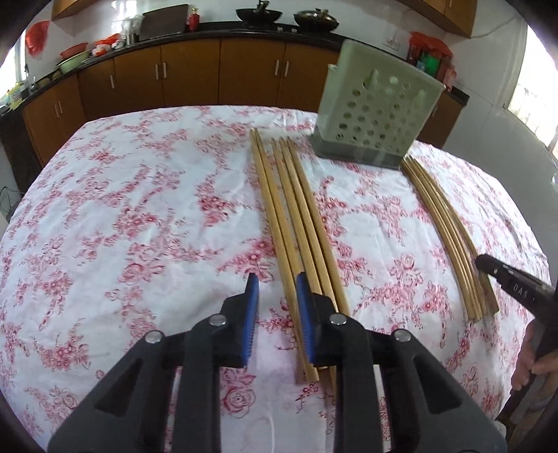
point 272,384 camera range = 9.8 centimetres.
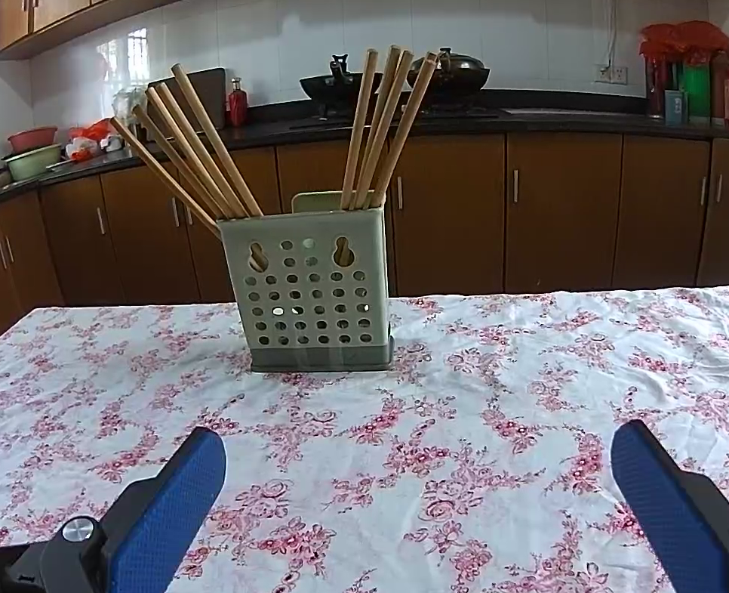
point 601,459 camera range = 26.6 centimetres.
